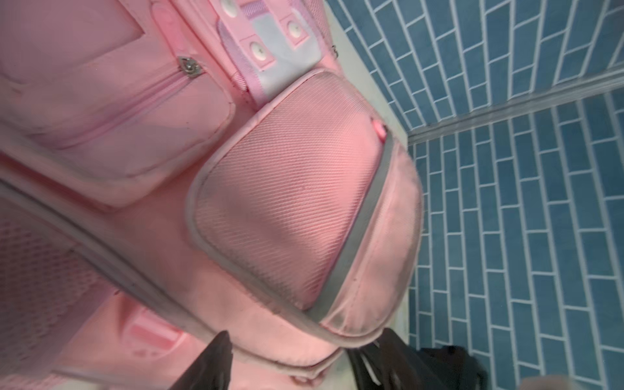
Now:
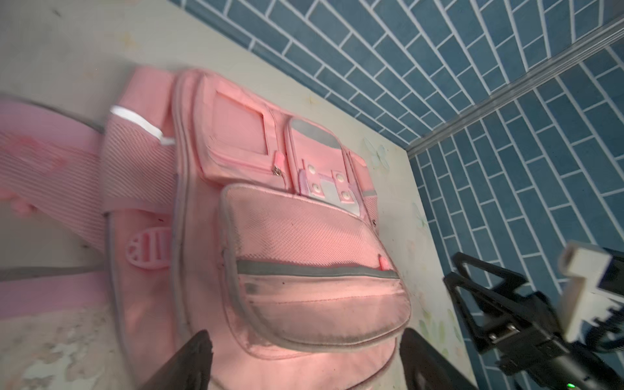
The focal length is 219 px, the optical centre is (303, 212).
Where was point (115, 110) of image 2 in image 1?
out of view
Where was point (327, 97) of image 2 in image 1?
[345, 33]
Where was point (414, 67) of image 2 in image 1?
[453, 31]
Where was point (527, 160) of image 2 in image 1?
[522, 178]
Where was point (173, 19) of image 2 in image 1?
out of view
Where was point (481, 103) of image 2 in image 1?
[497, 107]
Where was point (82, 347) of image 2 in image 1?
out of view
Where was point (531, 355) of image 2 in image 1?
moved
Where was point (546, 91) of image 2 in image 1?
[564, 113]
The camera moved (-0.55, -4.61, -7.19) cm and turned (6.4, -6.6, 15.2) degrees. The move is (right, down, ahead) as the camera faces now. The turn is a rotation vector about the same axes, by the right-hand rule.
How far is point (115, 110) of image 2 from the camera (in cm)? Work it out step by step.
Same point in image 1: out of view, so can't triangulate
Estimated depth ≈ 20.7 cm
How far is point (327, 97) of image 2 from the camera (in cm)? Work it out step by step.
Same point in image 1: (345, 33)
Lens distortion: small, but non-square pixels can throw off triangulation
Estimated depth ≈ 58.3 cm
